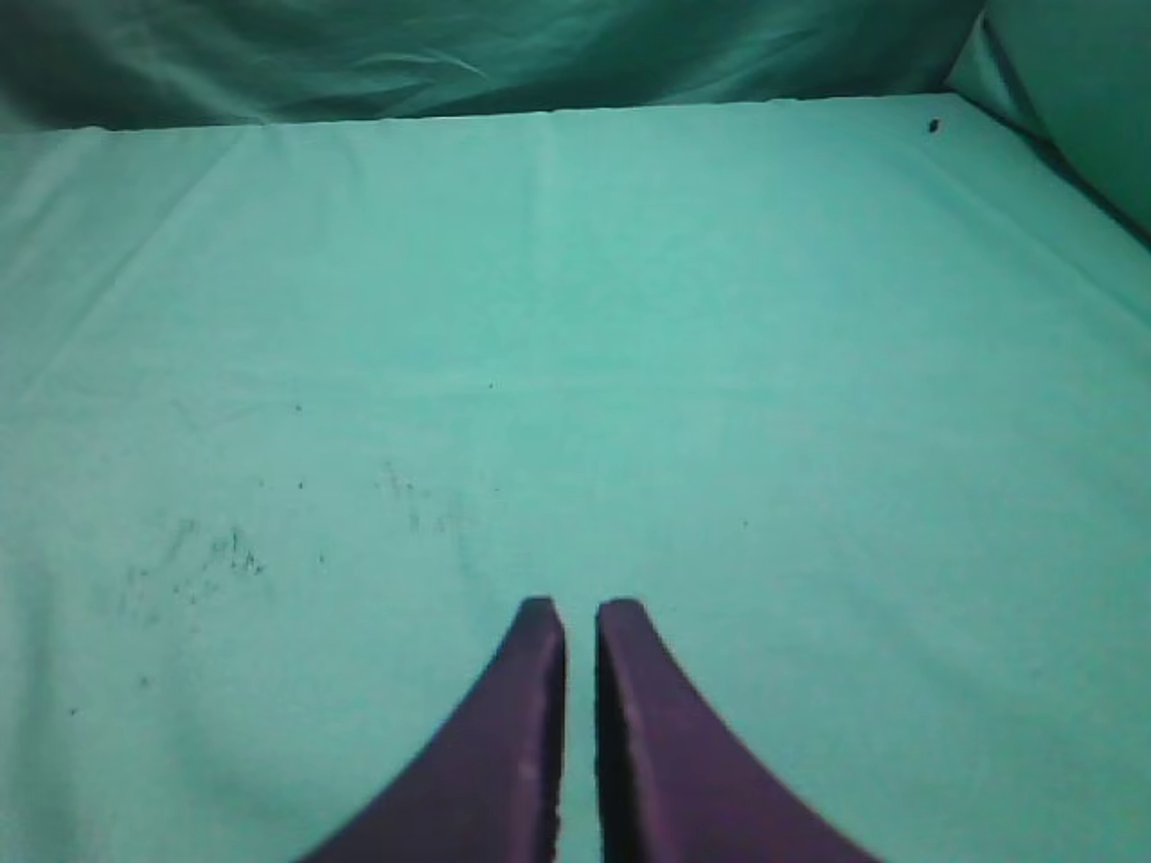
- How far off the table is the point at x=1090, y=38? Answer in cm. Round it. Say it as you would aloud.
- Seven centimetres.
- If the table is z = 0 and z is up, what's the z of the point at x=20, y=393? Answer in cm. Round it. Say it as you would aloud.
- Zero centimetres.
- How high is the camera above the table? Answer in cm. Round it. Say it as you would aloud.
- Twenty-three centimetres.
